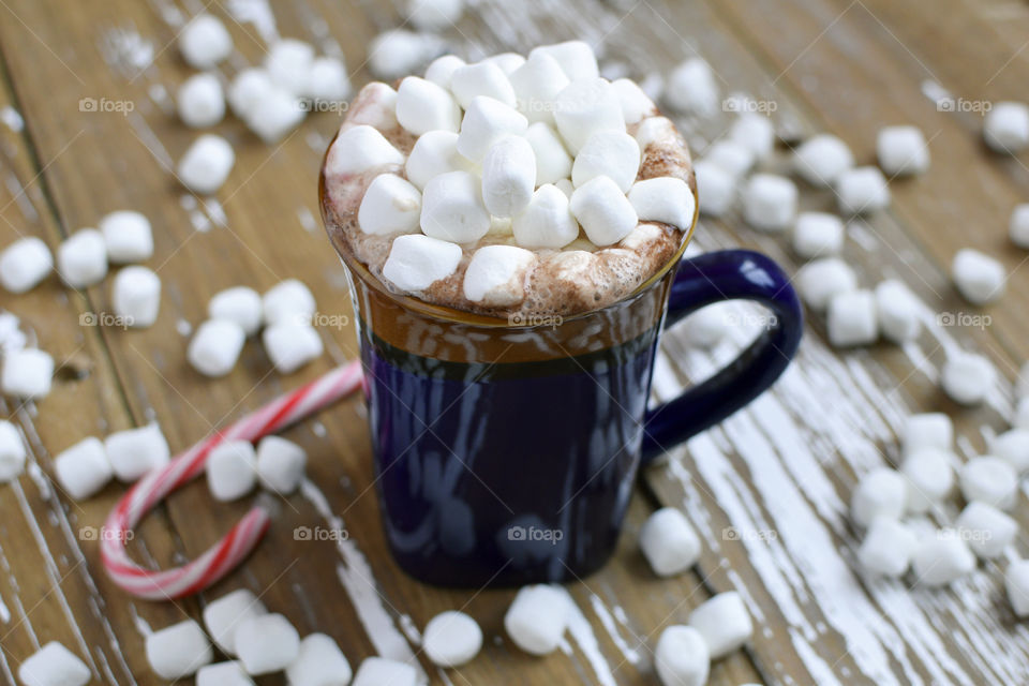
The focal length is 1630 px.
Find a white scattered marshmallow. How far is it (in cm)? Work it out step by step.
Pixel: (178, 650)
Edges: (147, 658), (209, 642)
Span in pixels = √((209 - 147)² + (658 - 642)²) = 64 px
Actual span ≈ 1.6 cm
Distance from the camera = focal length · actual span / span in pixels = 1630 · 1.6 / 64 = 40.8 cm
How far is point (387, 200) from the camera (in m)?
0.334
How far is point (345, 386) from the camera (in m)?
0.452
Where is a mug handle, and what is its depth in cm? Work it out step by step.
Pixel: (750, 361)
Edges: (647, 460), (765, 256)
Span in pixels = √((765 - 647)² + (460 - 256)²) = 236 px
Actual span ≈ 5.5 cm
Distance from the camera = focal length · actual span / span in pixels = 1630 · 5.5 / 236 = 38.0 cm
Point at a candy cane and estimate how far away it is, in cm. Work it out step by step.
Pixel: (190, 472)
Edges: (119, 585), (355, 360)
Span in pixels = √((355 - 119)² + (585 - 360)²) = 326 px
Actual span ≈ 8.5 cm
Distance from the camera = focal length · actual span / span in pixels = 1630 · 8.5 / 326 = 42.5 cm
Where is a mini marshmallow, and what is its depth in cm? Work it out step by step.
Pixel: (360, 152)
Edges: (325, 160), (399, 150)
Span in pixels = √((399 - 325)² + (160 - 150)²) = 75 px
Actual span ≈ 1.6 cm
Distance from the camera = focal length · actual span / span in pixels = 1630 · 1.6 / 75 = 34.8 cm
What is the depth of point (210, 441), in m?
0.437
